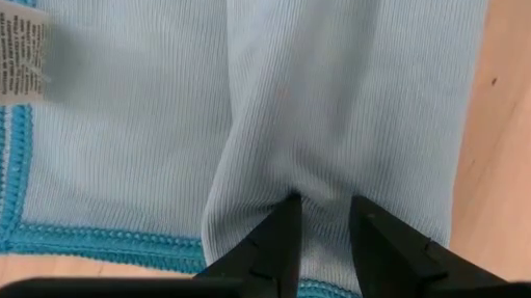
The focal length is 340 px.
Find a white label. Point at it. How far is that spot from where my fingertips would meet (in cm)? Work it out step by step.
Where the fingertips would meet: pixel (326, 215), depth ≈ 11.0 cm
White label: pixel (4, 27), depth ≈ 9.1 cm
Ahead = object depth - fingertip depth = 9.1 - 11.0 = -1.9 cm
Right of the fingertips ≈ -8.9 cm
Down from the fingertips ≈ -5.4 cm
Total distance = √(ahead² + right² + down²) = √((-1.9)² + (-8.9)² + (-5.4)²) = 10.6 cm
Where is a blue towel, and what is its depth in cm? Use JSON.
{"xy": [258, 83], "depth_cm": 9.7}
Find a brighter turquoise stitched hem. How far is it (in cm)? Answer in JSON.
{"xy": [159, 251], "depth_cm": 11.0}
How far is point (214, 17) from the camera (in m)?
0.102
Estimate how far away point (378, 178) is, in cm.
10.7
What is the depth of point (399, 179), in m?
0.107
